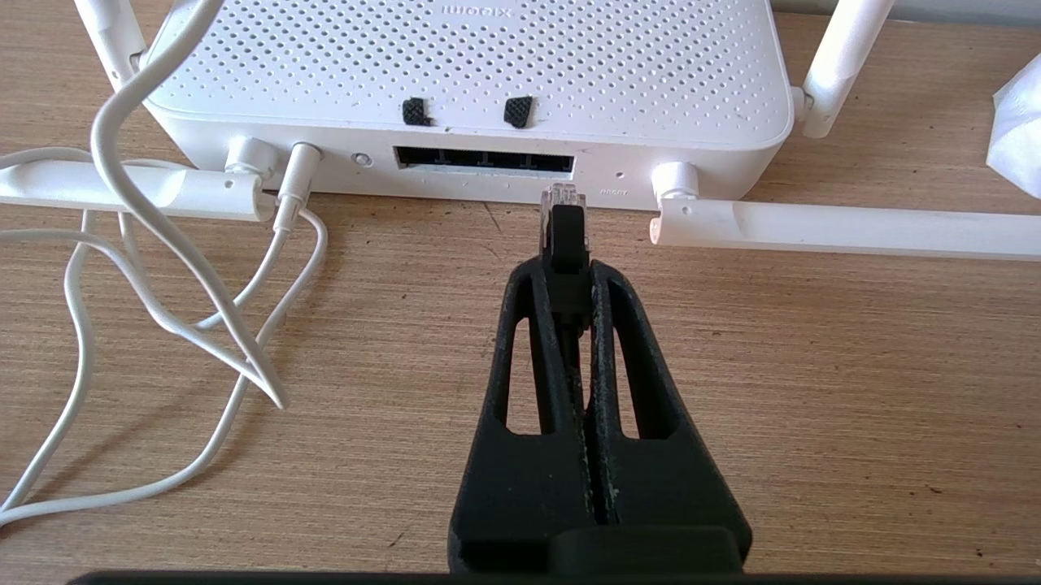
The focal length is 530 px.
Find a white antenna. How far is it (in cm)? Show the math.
Pixel: (822, 98)
Endpoints: (817, 51), (858, 72)
Apparent size = sqrt((858 - 817)^2 + (72 - 51)^2) = 46 px
Actual size: about 1.4 cm
Depth = focal length * actual size / apparent size = 530 * 1.4 / 46 = 16.1 cm
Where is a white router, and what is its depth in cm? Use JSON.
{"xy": [493, 98], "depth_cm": 15.2}
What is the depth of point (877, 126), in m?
0.200
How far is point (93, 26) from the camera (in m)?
0.164
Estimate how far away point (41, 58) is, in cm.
20.4
